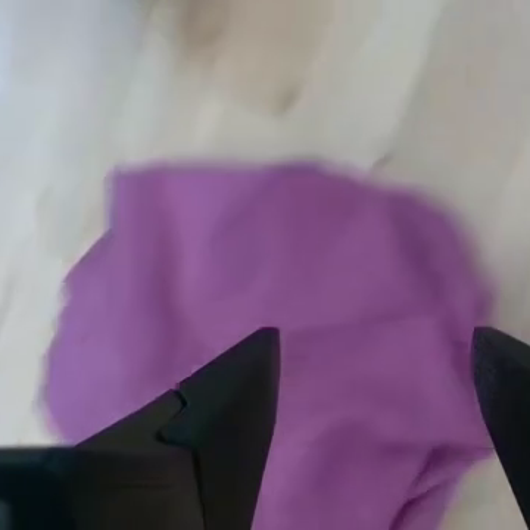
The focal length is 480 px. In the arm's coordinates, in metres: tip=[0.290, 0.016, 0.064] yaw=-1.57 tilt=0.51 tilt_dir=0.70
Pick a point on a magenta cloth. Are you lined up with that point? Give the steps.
Magenta cloth: at (242, 248)
Where the gripper would land: (422, 331)
Gap right in the image ≈ -0.062 m
Gap up in the image ≈ 0.029 m
Image right, in the arm's axes = (cos(yaw), sin(yaw)) = (cos(-1.57), sin(-1.57)) = (0.001, -1.000)
Image up, in the arm's axes = (-sin(yaw), cos(yaw)) = (1.000, 0.001)
Move = gap right · image right + gap up · image up = -0.062 · (0.001, -1.000) + 0.029 · (1.000, 0.001) = (0.029, 0.062) m
Goal = tip + move = (0.290, 0.016) + (0.029, 0.062) = (0.319, 0.078) m
Distance to move = √(0.029² + 0.062²) = 0.068 m
Lined up (within 0.02 m)? 0.068 ≥ 0.02, so no
